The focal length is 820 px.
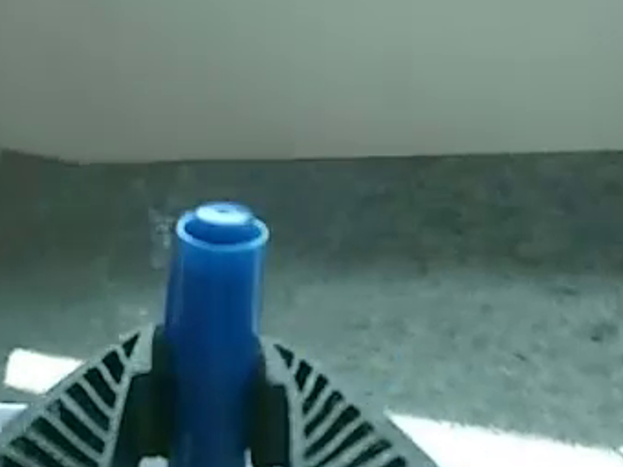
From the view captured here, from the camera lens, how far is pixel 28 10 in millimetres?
601

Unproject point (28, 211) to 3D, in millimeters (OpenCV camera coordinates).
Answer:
(-229, -18, 657)

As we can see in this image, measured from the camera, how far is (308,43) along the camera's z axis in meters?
0.516

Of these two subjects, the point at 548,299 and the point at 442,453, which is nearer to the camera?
the point at 442,453

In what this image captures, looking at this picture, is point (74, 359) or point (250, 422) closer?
point (250, 422)

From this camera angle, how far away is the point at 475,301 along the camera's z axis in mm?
423

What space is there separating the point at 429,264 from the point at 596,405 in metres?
0.125

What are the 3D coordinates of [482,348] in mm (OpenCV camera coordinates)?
(80, 54, 399)

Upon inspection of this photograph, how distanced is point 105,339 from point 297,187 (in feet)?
0.528

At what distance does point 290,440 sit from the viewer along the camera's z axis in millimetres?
106

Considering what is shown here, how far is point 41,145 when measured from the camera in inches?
27.91

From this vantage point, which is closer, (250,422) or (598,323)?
(250,422)

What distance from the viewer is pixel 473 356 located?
1.303 feet

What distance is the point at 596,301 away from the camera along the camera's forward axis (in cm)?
39.9

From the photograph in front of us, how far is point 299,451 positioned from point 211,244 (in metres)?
0.032

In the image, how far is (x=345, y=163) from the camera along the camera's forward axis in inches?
22.00

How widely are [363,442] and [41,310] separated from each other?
1.573 ft
